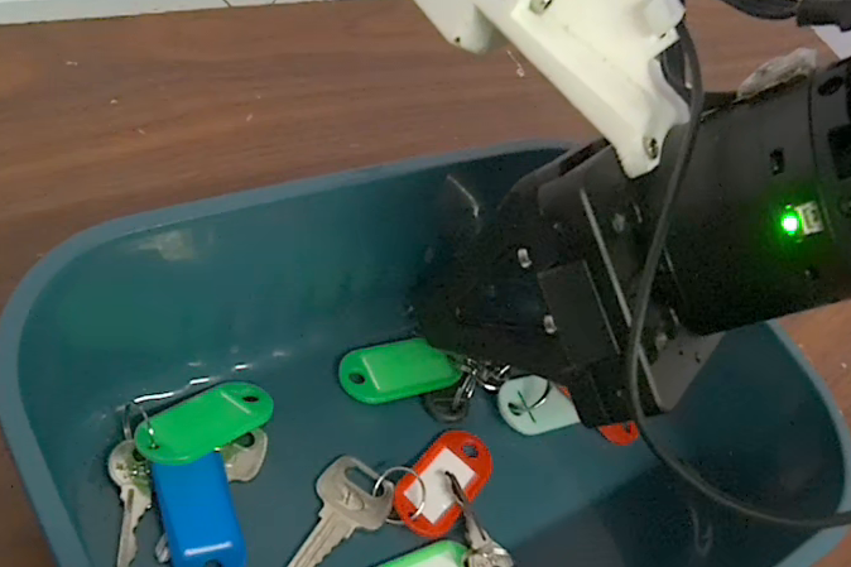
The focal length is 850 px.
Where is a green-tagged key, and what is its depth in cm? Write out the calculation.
Position in the image: (226, 411)
Edge pixels: (140, 454), (264, 392)
Apparent span = √((264 − 140)² + (454 − 392)²) = 139 px
Actual span ≈ 4.7 cm
Depth = focal length × actual span / apparent span = 850 × 4.7 / 139 = 28.7 cm
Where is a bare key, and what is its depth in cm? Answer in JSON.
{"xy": [352, 505], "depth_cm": 28.5}
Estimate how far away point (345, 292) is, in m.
0.313
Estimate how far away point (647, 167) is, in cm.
22.8
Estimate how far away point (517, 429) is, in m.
0.325
